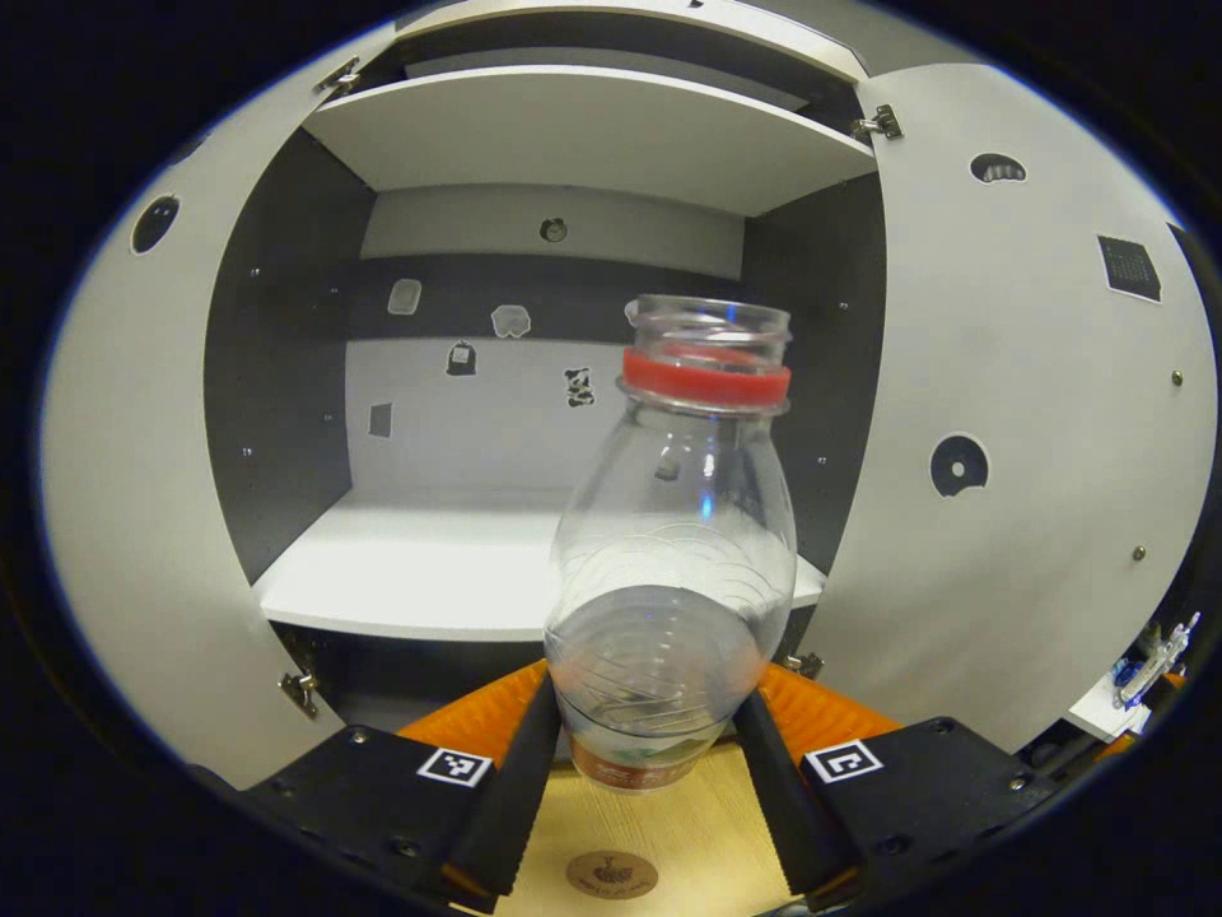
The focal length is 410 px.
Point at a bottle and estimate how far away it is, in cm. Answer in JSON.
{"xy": [675, 539], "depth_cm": 7.4}
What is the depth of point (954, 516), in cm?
20.0
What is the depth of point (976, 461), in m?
0.18
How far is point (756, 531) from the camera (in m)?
0.08
